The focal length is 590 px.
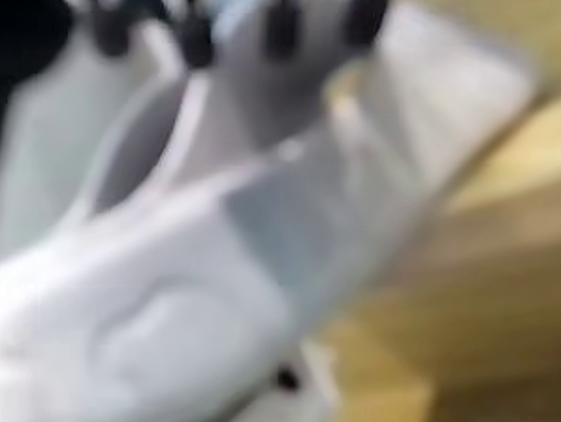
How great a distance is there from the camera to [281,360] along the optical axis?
0.601 feet

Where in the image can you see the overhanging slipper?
(185, 249)

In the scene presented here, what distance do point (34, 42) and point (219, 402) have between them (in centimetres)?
13.9

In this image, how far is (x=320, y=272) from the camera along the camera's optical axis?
0.174m

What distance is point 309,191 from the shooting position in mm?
172

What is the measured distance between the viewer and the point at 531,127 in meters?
0.187

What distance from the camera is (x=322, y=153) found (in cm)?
17.2

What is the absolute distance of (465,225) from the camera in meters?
0.174

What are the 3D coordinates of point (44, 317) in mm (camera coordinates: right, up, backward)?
(-69, -31, -174)

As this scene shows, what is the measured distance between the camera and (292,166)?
0.171 m

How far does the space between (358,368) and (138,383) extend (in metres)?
0.345

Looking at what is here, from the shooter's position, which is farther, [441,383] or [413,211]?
[441,383]

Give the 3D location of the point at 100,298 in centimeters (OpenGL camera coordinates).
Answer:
(-5.3, -2.5, -17.4)

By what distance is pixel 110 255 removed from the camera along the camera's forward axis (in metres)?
0.173

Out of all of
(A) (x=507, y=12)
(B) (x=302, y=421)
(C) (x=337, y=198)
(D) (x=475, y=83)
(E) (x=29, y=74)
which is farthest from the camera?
(B) (x=302, y=421)

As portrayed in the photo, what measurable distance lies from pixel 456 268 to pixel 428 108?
4.9 centimetres

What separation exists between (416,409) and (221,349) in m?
0.309

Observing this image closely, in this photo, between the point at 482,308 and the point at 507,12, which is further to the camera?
the point at 482,308
